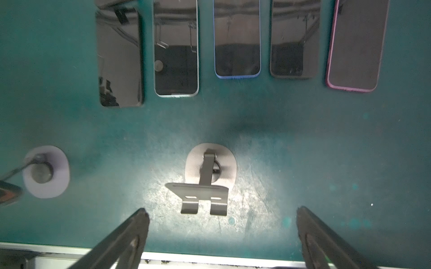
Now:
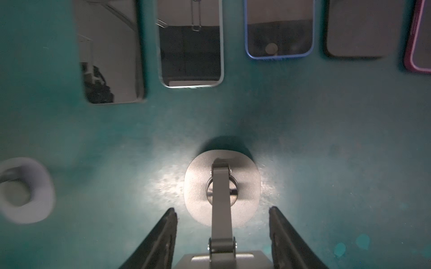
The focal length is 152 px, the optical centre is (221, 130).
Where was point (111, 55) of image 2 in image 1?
[120, 73]
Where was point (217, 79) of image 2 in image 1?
[195, 91]
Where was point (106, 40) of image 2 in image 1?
[118, 63]
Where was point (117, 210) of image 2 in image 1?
[117, 188]
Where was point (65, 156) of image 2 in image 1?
[81, 145]
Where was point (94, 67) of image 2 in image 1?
[107, 81]
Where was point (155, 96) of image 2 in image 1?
[150, 102]
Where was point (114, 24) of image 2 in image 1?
[124, 52]
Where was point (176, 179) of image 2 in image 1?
[163, 164]
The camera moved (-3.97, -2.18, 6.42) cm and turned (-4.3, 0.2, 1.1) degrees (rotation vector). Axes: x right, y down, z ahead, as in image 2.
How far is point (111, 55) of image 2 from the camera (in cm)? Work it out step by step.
Match in image 1: (120, 73)
Lens distortion: small
Corrected for the turn = (120, 73) rotated by (4.3, -0.2, -1.1) degrees = (115, 61)
Shift in y = 61 − 55 = 6 px, too small to triangulate
Depth ≈ 17.6 cm
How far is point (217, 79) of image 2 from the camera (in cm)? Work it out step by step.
Match in image 1: (195, 91)
Lens distortion: small
Corrected for the turn = (195, 91) rotated by (4.3, -0.2, -1.1) degrees = (193, 79)
Shift in x = 193 − 217 = -24 px
Pixels from centre = 193 − 221 = -28 px
Depth = (focal length × move right − pixels from centre × move ahead) ÷ shift = (152 × (-3.97) − (-28) × 6.42) ÷ (-24) = (-603.44 − (-179.76)) ÷ (-24) = -423.68 ÷ (-24) = 17.7 cm
